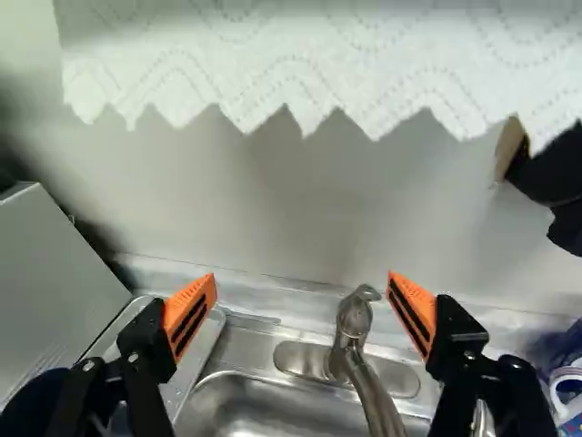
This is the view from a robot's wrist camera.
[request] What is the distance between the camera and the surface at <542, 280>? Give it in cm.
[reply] ~32.7 cm
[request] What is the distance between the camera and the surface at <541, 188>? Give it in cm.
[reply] ~20.1 cm
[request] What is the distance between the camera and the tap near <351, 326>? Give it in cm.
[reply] ~28.5 cm
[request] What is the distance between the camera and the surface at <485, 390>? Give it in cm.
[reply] ~10.2 cm
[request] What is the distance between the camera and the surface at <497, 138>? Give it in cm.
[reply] ~22.6 cm
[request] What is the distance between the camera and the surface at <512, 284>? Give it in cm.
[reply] ~34.3 cm
